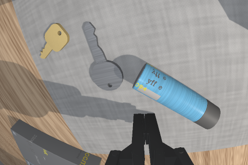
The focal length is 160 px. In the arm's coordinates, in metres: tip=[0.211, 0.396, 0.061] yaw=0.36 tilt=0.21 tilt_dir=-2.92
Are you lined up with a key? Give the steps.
Key: at (103, 66)
Where the gripper would land: (144, 117)
Offset right in the image ≈ -0.033 m
Offset up in the image ≈ 0.051 m
Image right, in the arm's axes = (cos(yaw), sin(yaw)) = (cos(0.36), sin(0.36)) = (0.936, 0.352)
Image up, in the arm's axes = (-sin(yaw), cos(yaw)) = (-0.352, 0.936)
Move = offset right × image right + offset up × image up = -0.033 × (0.936, 0.352) + 0.051 × (-0.352, 0.936) = (-0.049, 0.036) m
New position = tip + move = (0.211, 0.396) + (-0.049, 0.036) = (0.162, 0.432) m
Length of the move = √((-0.049)² + 0.036²) = 0.061 m
Lined up (within 0.02 m)? 0.061 ≥ 0.02, so no
